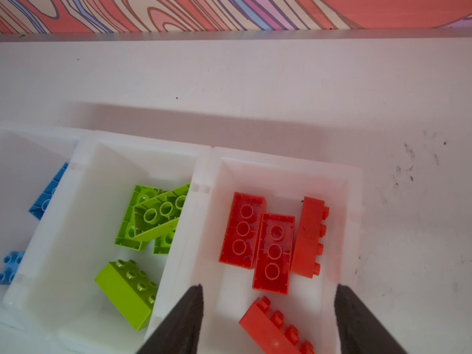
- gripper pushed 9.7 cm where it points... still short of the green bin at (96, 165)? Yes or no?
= Yes
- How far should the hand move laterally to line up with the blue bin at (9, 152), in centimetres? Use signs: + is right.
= -27.1
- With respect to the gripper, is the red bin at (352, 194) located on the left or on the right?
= right
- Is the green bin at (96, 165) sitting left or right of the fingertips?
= left
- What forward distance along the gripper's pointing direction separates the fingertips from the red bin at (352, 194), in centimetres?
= 7.5
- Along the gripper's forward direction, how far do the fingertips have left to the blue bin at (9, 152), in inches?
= 6.5
